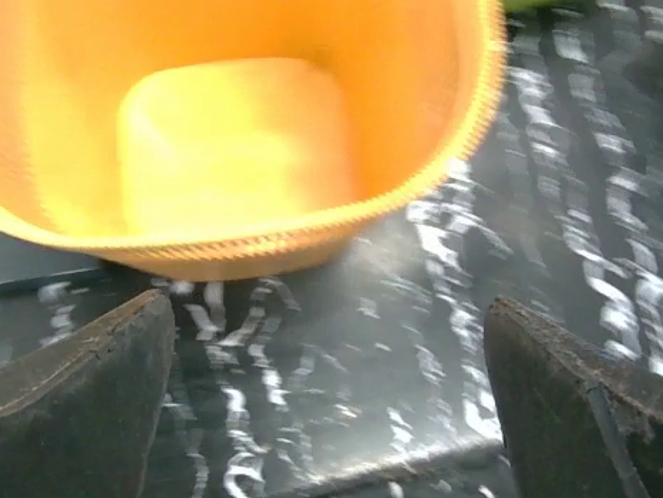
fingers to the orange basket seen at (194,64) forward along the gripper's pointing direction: 15 inches.
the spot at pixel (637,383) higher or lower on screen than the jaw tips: Lower.
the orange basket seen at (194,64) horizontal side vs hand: Left.
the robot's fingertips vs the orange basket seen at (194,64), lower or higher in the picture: Lower.
